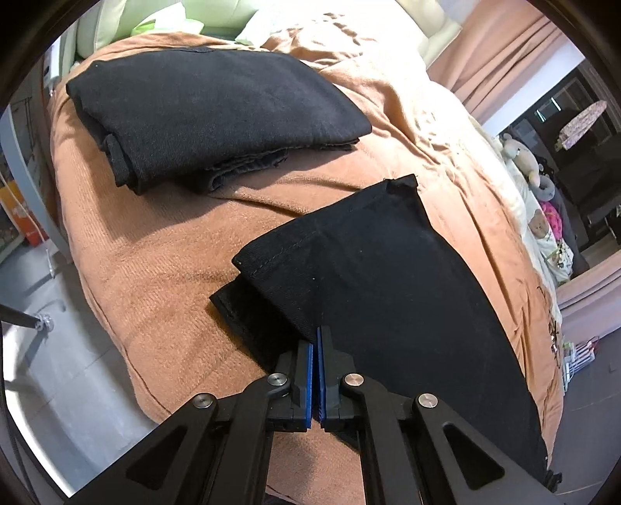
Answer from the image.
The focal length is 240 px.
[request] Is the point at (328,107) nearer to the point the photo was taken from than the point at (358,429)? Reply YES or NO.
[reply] NO.
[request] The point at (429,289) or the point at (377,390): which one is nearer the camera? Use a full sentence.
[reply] The point at (429,289) and the point at (377,390) differ in depth, and the closer of them is the point at (377,390).
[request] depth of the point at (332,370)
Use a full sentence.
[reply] The distance from the camera to the point at (332,370) is 85 mm.
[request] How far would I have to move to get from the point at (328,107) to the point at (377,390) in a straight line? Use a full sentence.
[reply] Between the point at (328,107) and the point at (377,390), the distance is 279 mm.
